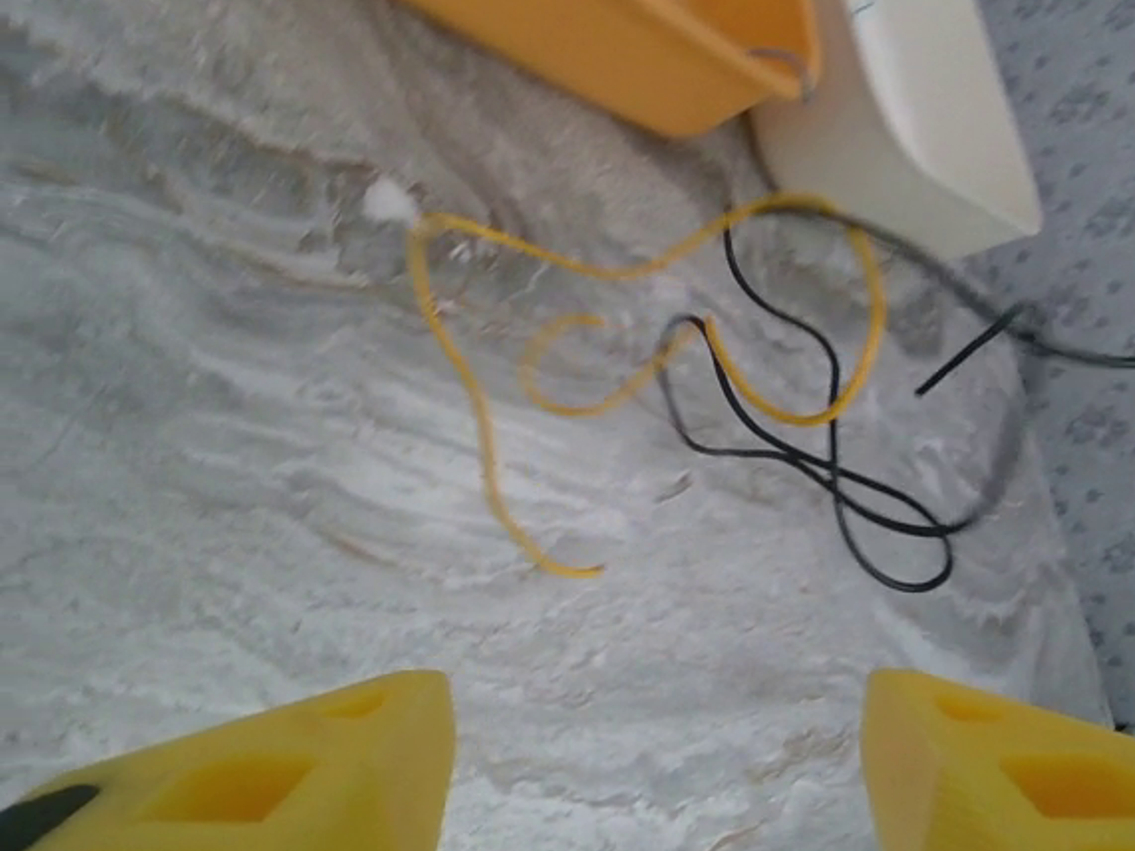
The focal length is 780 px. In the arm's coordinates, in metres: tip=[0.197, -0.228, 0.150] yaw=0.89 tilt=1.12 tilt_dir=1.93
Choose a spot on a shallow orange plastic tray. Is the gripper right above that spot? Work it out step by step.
Shallow orange plastic tray: pixel (672, 36)
Spot straight below the gripper: (233, 749)
Error right in the picture ≈ 0.073 m
Error up in the picture ≈ 0.238 m
Picture right, in the arm's axes = (cos(yaw), sin(yaw)) = (cos(0.89), sin(0.89)) = (0.629, 0.777)
Picture up, in the arm's axes = (-sin(yaw), cos(yaw)) = (-0.777, 0.629)
Move = error right * picture right + error up * picture up = 0.073 * (0.629, 0.777) + 0.238 * (-0.777, 0.629) = (-0.139, 0.206) m
Goal = tip + move = (0.197, -0.228) + (-0.139, 0.206) = (0.058, -0.022) m
Length of the move = sqrt((-0.139)^2 + 0.206^2) = 0.249 m
Lined up (within 0.02 m)? 0.249 >= 0.02, so no
